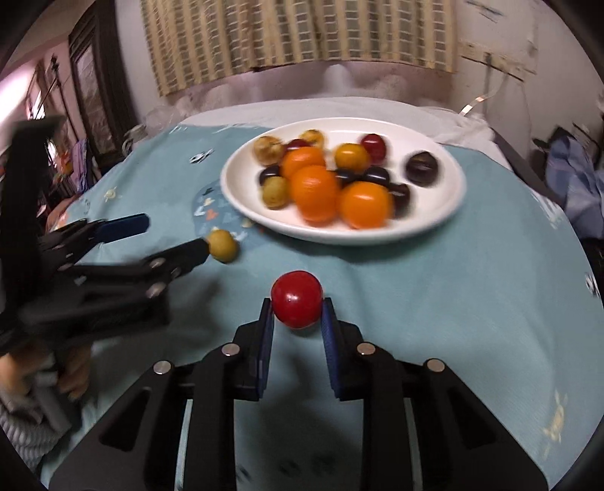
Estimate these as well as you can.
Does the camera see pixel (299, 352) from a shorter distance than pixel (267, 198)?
Yes

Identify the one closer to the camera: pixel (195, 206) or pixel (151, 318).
pixel (151, 318)

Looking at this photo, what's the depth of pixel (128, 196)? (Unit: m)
0.301

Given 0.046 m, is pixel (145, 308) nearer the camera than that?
No

